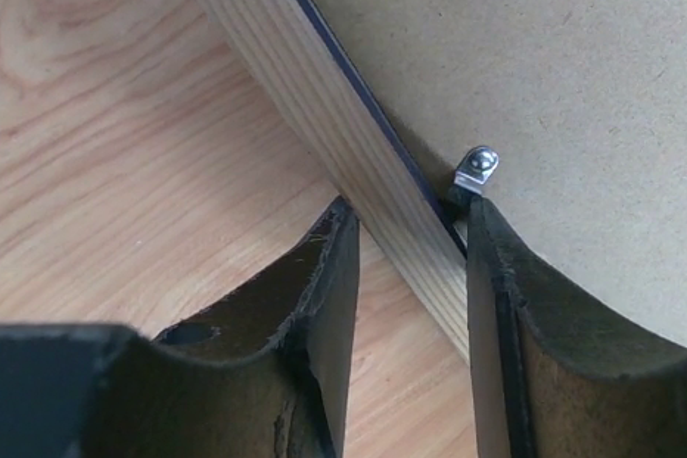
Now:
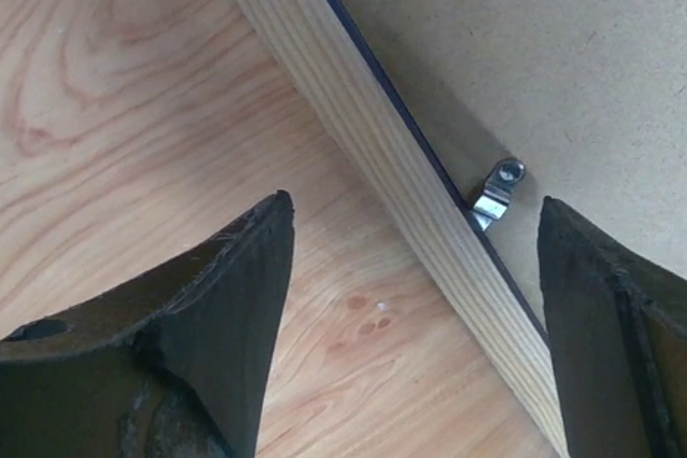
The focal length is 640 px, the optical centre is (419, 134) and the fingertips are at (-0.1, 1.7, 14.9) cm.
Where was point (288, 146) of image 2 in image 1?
[247, 136]
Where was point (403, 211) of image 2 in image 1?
[369, 205]
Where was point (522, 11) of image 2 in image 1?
out of view
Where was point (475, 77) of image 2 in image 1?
[445, 60]
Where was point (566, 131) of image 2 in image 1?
[541, 117]
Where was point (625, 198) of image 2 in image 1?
[602, 186]
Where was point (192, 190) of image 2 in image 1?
[144, 184]
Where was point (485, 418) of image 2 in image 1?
[458, 416]
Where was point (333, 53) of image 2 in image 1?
[291, 38]
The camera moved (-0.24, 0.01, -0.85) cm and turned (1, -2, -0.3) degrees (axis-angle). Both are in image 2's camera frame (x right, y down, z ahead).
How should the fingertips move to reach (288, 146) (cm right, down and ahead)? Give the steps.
Match in image 1: (247, 136)
Lens distortion: small
Without the rotation = (247, 136) rotated by (-1, 2, 0.3) degrees = (271, 146)
Shift in x = 271 − 288 = -17 px
Pixels from centre = 271 − 419 = -148 px
Depth = (focal length × move right − pixels from centre × move ahead) / shift = (640 × (-0.24) − (-148) × (-0.85)) / (-17) = (-153.6 − 125.8) / (-17) = -279.4 / (-17) = 16.4 cm
Right of the camera = (x − centre x) × depth / focal length = (288 − 419) × 16.4 / 640 = -3.4 cm
Down from the camera = (y − centre y) × depth / focal length = (146 − 134) × 16.4 / 640 = 0.3 cm
From the fingertips = (right, down, depth) − fingertips = (-3.4, 0.3, 16.4) − (-0.1, 1.7, 14.9) = (-3.3, -1.4, 1.5) cm
Would the fingertips close on that exact spot? no
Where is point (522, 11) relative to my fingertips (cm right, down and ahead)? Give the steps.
Match in image 1: out of view, so can't triangulate
Depth by eye ≈ 14.1 cm
Right of the camera = (x − centre x) × depth / focal length = (522 − 419) × 14.1 / 640 = 2.3 cm
Down from the camera = (y − centre y) × depth / focal length = (11 − 134) × 14.1 / 640 = -2.7 cm
From the fingertips = (right, down, depth) − fingertips = (2.3, -2.7, 14.1) − (-0.1, 1.7, 14.9) = (2.4, -4.4, -0.8) cm
Would the fingertips close on that exact spot? no
